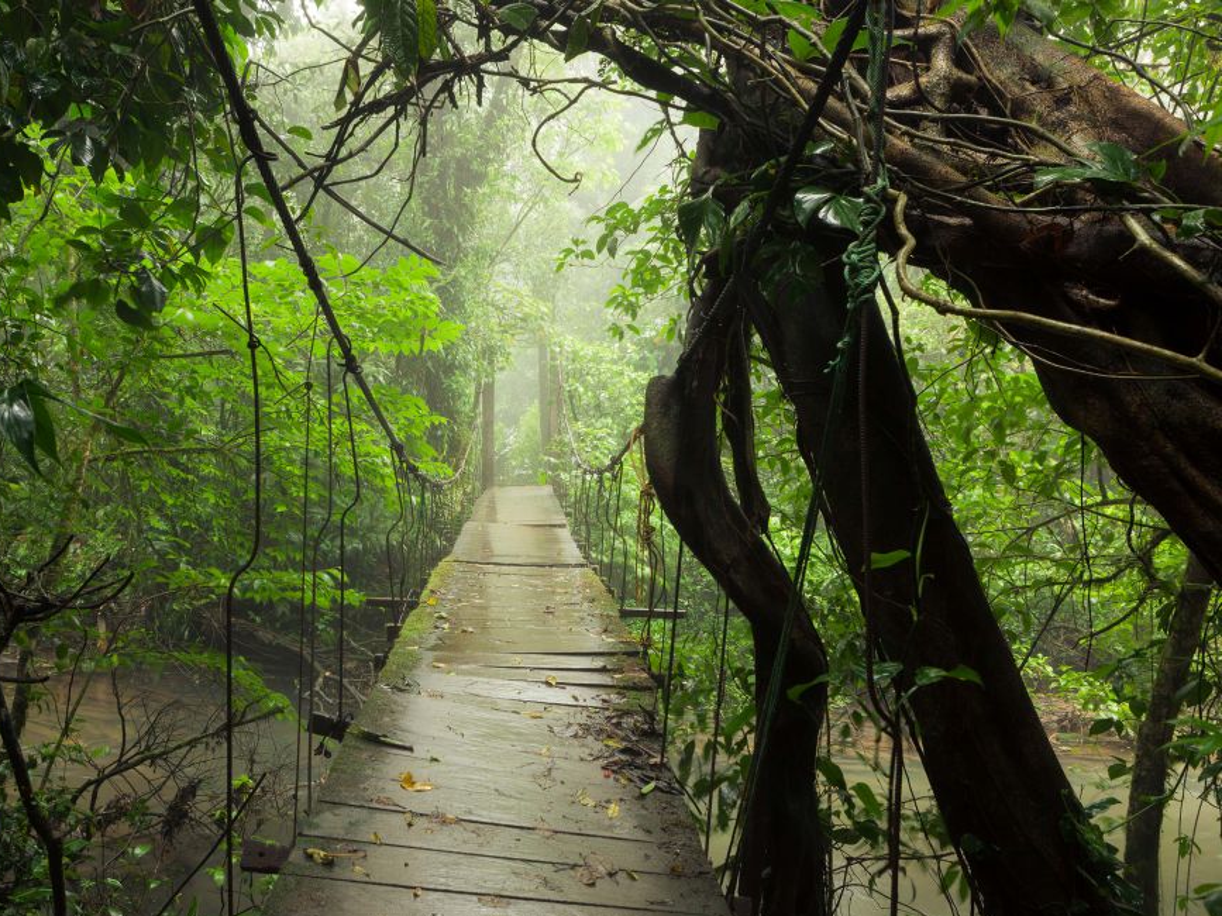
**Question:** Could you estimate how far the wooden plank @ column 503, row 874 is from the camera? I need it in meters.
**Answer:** The depth is 2.781 meters.

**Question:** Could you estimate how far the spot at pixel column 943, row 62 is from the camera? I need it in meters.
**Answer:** The depth is 2.586 meters.

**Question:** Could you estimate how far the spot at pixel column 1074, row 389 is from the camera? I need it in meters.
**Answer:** The depth is 2.344 meters.

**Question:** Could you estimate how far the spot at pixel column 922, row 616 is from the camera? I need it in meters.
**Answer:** The depth is 2.655 meters.

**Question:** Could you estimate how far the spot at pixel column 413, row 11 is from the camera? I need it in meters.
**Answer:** The depth is 2.380 meters.

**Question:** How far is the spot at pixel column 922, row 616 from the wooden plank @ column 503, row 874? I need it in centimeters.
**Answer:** Approximately 131.3 centimeters.

